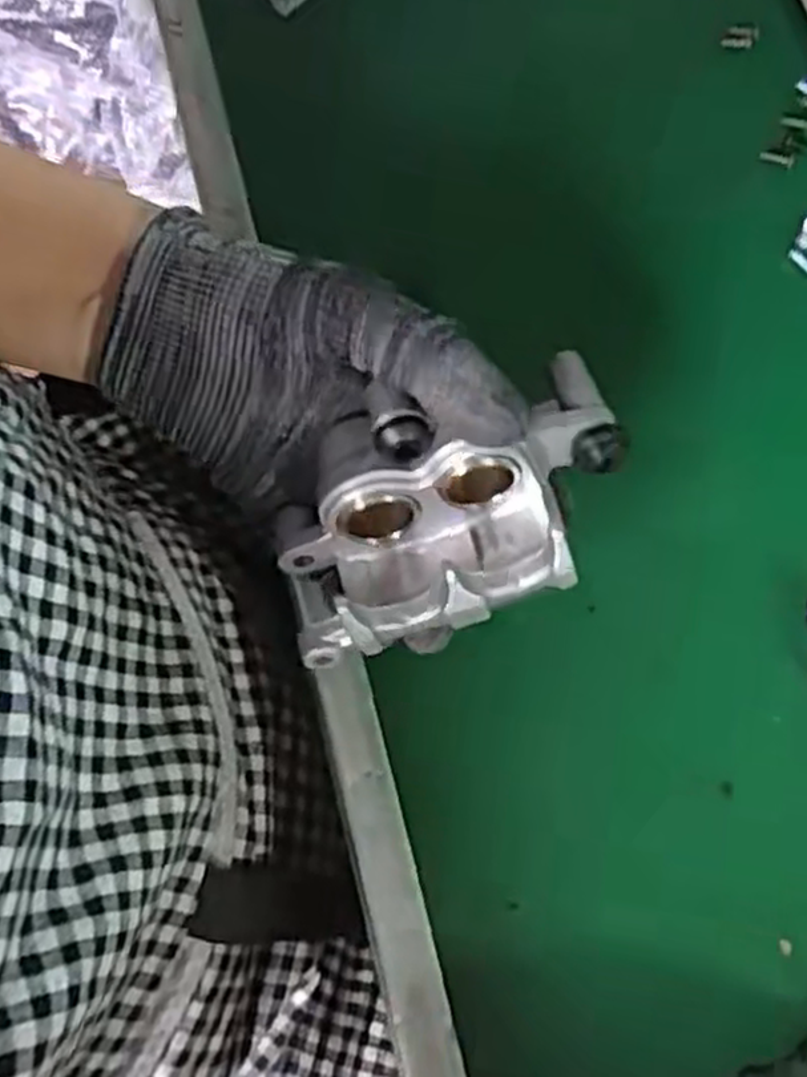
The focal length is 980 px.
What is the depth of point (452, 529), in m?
0.270
